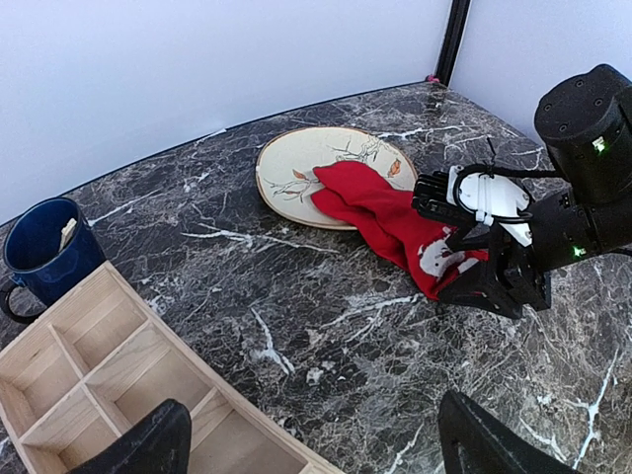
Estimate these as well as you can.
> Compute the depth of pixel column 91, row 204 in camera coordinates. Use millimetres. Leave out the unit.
378
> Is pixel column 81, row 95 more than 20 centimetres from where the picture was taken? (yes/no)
Yes.
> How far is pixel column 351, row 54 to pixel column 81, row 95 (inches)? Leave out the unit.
18.4
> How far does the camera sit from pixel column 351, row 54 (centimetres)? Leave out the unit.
57.2
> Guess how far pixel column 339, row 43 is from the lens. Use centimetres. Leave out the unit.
54.0
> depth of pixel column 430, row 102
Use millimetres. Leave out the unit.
612
